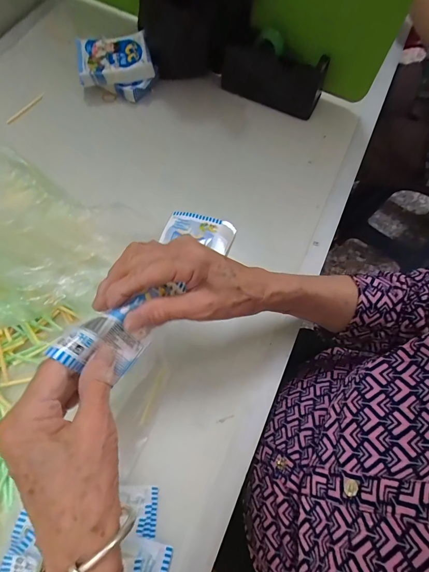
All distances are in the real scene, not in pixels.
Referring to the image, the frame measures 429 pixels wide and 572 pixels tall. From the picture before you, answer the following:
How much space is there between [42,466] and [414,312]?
318mm

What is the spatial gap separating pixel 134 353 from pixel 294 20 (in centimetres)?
44.6

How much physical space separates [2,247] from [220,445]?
287mm

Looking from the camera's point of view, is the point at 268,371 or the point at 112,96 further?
the point at 112,96

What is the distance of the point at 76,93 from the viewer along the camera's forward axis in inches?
19.69

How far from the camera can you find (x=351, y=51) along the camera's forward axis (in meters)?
0.408

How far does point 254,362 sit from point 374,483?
153 millimetres

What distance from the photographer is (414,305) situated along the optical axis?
30.3 cm

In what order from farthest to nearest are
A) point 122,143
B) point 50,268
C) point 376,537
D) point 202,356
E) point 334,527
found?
1. point 122,143
2. point 202,356
3. point 50,268
4. point 334,527
5. point 376,537

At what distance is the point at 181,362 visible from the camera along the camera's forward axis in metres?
0.341

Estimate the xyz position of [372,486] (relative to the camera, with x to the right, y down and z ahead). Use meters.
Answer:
(0.118, 0.149, 0.237)

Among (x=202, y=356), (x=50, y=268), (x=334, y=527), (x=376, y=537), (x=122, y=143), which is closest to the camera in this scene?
(x=376, y=537)

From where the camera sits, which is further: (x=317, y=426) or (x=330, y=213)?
(x=330, y=213)

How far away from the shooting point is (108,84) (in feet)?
1.568

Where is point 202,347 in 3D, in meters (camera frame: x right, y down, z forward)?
(-0.013, 0.069, 0.353)

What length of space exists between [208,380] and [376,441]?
0.536 feet

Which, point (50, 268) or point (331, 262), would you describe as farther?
point (331, 262)

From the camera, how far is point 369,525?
0.222 metres

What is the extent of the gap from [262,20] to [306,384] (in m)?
0.504

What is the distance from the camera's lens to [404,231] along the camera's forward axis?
3.959 ft

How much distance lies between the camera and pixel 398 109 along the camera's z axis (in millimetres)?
643

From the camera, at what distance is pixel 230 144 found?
0.515 meters

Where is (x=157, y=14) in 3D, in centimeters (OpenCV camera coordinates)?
(-7.7, -36.6, 42.8)
